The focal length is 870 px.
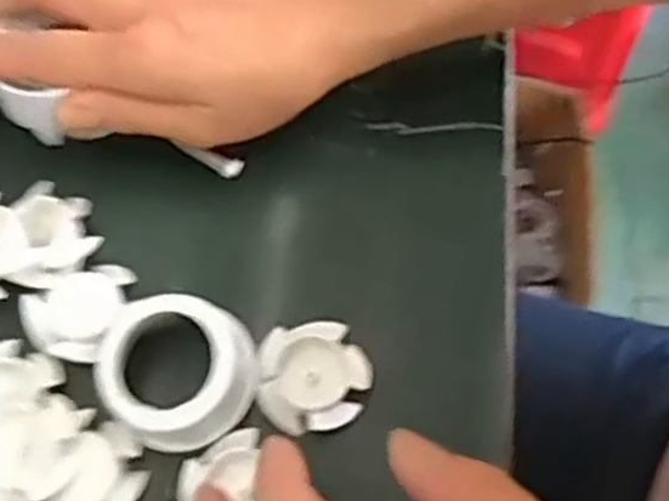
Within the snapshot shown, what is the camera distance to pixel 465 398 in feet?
1.502

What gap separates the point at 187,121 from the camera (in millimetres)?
337

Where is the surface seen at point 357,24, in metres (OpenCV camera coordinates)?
(0.009, -0.086, 0.328)

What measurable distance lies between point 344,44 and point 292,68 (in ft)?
0.072

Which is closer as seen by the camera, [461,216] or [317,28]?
[317,28]

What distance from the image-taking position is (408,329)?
1.498 ft

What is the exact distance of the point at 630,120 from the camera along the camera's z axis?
1216mm

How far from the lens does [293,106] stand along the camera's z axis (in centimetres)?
33.7

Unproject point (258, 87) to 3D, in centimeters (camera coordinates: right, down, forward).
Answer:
(-2.9, -6.2, 32.9)

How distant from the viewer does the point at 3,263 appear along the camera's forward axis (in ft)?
1.060

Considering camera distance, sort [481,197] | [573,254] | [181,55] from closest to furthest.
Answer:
[181,55] < [481,197] < [573,254]

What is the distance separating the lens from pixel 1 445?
0.302 metres

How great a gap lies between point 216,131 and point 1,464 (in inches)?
5.71

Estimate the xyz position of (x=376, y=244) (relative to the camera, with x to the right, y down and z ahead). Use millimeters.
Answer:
(22, -3, 454)

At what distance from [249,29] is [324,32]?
0.029m

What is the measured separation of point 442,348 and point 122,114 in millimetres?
214

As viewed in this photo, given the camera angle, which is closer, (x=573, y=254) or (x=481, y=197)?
(x=481, y=197)

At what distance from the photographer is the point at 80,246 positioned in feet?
1.114

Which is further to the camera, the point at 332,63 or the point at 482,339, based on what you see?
the point at 482,339

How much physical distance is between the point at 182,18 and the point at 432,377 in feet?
0.756

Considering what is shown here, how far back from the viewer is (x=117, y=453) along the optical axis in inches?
12.15

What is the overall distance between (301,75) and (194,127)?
47 mm

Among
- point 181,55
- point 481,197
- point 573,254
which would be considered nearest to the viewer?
point 181,55
